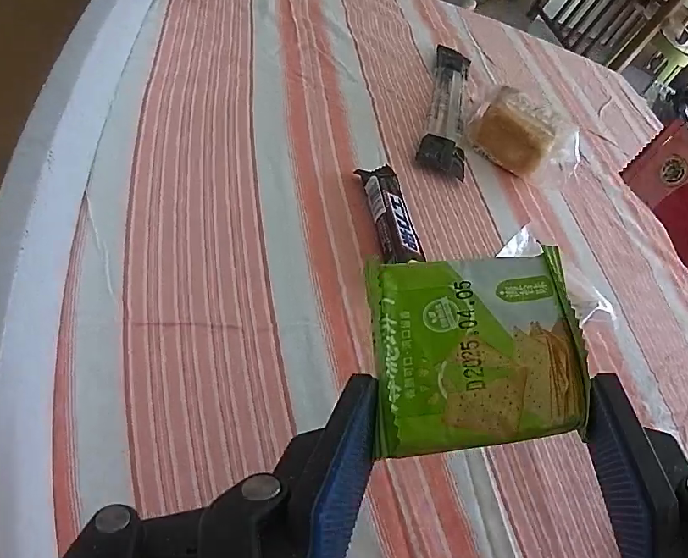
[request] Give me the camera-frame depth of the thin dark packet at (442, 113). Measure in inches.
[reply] 17.6 inches
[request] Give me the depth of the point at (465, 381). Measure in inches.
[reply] 4.5 inches
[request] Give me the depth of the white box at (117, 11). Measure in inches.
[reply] 9.2 inches
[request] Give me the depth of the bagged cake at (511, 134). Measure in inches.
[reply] 16.9 inches
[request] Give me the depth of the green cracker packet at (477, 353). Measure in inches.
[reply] 4.6 inches
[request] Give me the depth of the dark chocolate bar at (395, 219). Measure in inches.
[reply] 13.2 inches
